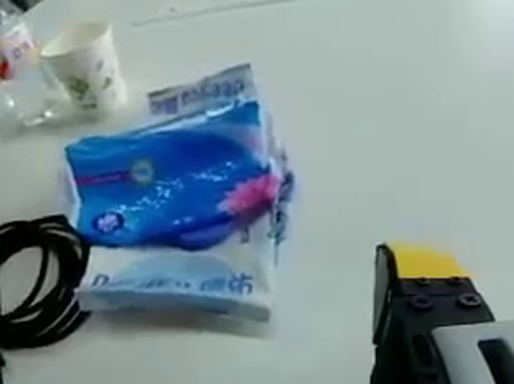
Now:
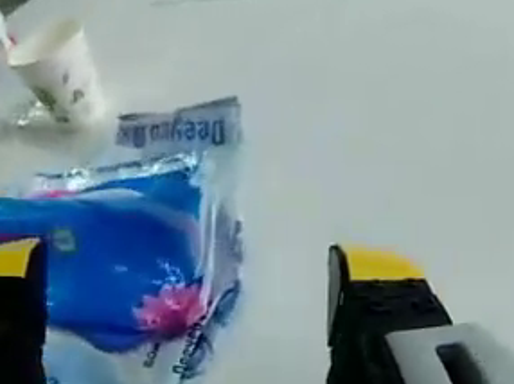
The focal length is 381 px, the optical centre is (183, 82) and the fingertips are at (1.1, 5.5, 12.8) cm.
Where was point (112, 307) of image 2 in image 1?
[199, 207]
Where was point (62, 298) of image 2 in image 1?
[151, 216]
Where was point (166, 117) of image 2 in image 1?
[192, 86]
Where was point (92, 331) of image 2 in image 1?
[184, 234]
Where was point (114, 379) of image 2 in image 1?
[219, 262]
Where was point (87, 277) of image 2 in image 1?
[171, 192]
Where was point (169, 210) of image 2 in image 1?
[233, 126]
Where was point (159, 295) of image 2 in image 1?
[238, 187]
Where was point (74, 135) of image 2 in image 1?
[99, 121]
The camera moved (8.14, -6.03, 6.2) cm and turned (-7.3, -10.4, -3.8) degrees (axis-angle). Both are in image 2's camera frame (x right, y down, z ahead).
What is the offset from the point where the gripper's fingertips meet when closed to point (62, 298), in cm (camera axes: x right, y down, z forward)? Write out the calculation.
Match in image 1: (151, 216)
Lens distortion: too large to triangulate
Estimated depth ≈ 16.8 cm
Right of the camera ≈ -6.3 cm
Down from the camera ≈ 11.3 cm
From the fingertips = (right, down, depth) − fingertips = (-6.3, 11.3, 16.8) − (1.1, 5.5, 12.8) = (-7.4, 5.8, 4.0) cm
Would closing now pinch that exact spot? no
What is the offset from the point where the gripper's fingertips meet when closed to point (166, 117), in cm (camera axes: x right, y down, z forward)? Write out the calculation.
Match in image 1: (192, 86)
Lens distortion: small
Corrected for the turn = (192, 86) rotated by (7.3, 10.4, 3.8) degrees = (264, 40)
Shift in x = 264 − 166 = 98 px
Pixels from centre = 264 − 183 = 81 px
Depth = (focal length × move right − pixels from centre × move ahead) / shift = (381 × 8.14 − 81 × 6.2) / 98 = (3101.34 − 502.2) / 98 = 2599.14 / 98 = 26.5 cm
Right of the camera = (x − centre x) × depth / focal length = (166 − 183) × 26.5 / 381 = -1.2 cm
Down from the camera = (y − centre y) × depth / focal length = (117 − 82) × 26.5 / 381 = 2.4 cm
From the fingertips = (right, down, depth) − fingertips = (-1.2, 2.4, 26.5) − (1.1, 5.5, 12.8) = (-2.3, -3.1, 13.7) cm
Would closing now pinch that exact spot? no
